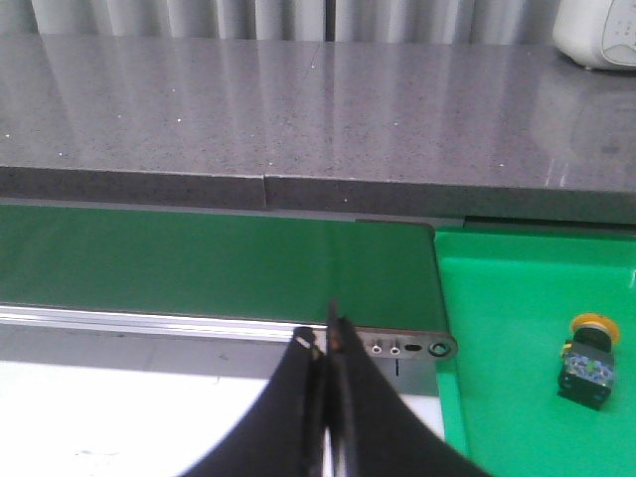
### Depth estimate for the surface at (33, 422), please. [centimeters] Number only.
39.1

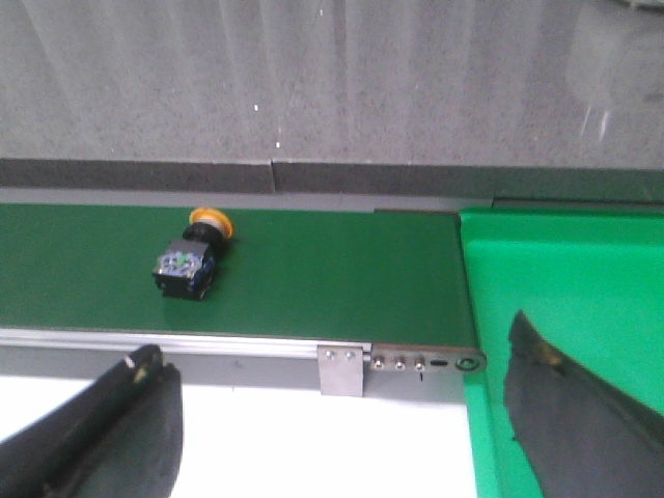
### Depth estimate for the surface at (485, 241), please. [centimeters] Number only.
53.8

